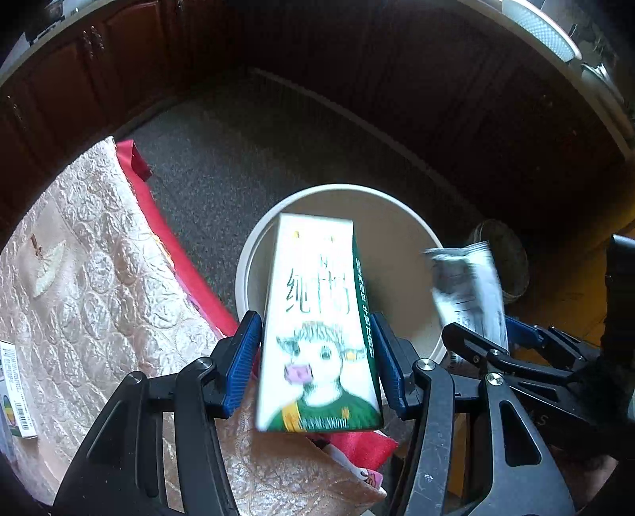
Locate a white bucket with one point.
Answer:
[401, 206]

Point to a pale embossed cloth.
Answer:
(79,278)

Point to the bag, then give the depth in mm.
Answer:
(468, 286), 167 mm

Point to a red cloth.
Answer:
(167, 238)

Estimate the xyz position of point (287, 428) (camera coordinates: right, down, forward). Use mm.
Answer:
(-10, 61, 74)

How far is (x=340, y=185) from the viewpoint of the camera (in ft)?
1.01

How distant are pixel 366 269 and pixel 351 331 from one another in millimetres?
367

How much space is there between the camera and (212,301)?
0.19 meters

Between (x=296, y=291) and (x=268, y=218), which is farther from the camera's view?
(x=268, y=218)

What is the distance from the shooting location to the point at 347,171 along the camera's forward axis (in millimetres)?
945

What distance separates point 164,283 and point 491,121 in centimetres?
96.6

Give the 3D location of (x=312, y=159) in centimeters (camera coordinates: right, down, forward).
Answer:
(-0.8, -40.7, 94.4)

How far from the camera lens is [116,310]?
13.3 centimetres

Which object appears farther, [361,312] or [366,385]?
[361,312]

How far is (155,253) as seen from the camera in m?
0.16

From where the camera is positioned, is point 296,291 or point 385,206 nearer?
point 296,291

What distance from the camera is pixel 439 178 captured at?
0.92 metres

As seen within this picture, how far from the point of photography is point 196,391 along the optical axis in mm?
62

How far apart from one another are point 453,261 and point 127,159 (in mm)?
406

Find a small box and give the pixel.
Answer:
[16, 389]

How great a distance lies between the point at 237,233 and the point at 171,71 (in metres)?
0.99

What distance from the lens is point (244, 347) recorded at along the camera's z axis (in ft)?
0.30
